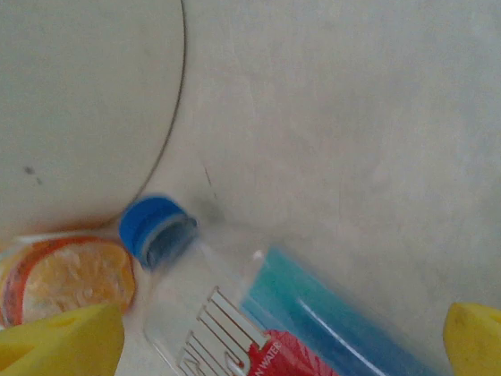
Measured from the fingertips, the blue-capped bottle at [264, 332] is 0.7 cm away.
